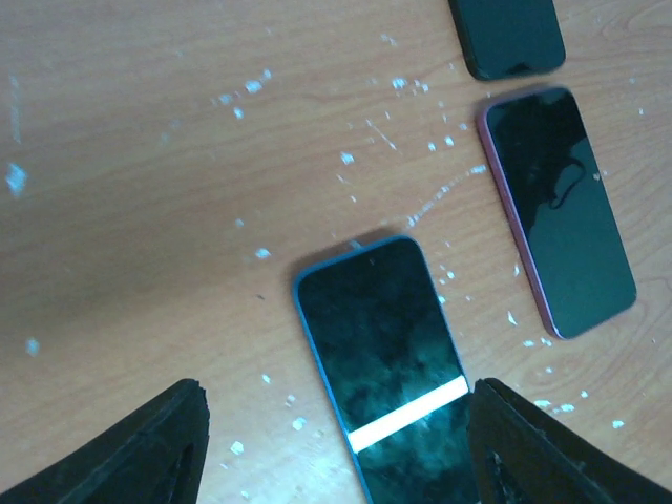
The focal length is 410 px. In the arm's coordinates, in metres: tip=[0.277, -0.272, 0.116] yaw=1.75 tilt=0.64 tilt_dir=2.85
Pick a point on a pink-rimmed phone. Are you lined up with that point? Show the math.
Pink-rimmed phone: pixel (562, 210)
Going straight down, the gripper lands at: (267, 353)
Error right in the image ≈ 0.174 m
Error up in the image ≈ 0.077 m
Image right, in the arm's axes = (cos(yaw), sin(yaw)) = (cos(1.75), sin(1.75)) = (-0.178, 0.984)
Image up, in the arm's axes = (-sin(yaw), cos(yaw)) = (-0.984, -0.178)
Move = error right · image right + error up · image up = 0.174 · (-0.178, 0.984) + 0.077 · (-0.984, -0.178) = (-0.107, 0.158) m
Goal = tip + move = (0.277, -0.272) + (-0.107, 0.158) = (0.170, -0.114) m
Length of the move = √((-0.107)² + 0.158²) = 0.191 m
Lined up (within 0.02 m)? 0.191 ≥ 0.02, so no
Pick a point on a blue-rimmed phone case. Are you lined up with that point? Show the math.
Blue-rimmed phone case: pixel (382, 357)
Going straight down, the gripper lands at: (267, 353)
Error right in the image ≈ 0.055 m
Error up in the image ≈ -0.004 m
Image right, in the arm's axes = (cos(yaw), sin(yaw)) = (cos(1.75), sin(1.75)) = (-0.178, 0.984)
Image up, in the arm's axes = (-sin(yaw), cos(yaw)) = (-0.984, -0.178)
Move = error right · image right + error up · image up = 0.055 · (-0.178, 0.984) + (-0.004) · (-0.984, -0.178) = (-0.006, 0.055) m
Goal = tip + move = (0.277, -0.272) + (-0.006, 0.055) = (0.271, -0.217) m
Length of the move = √((-0.006)² + 0.055²) = 0.055 m
Lined up (within 0.02 m)? 0.055 ≥ 0.02, so no
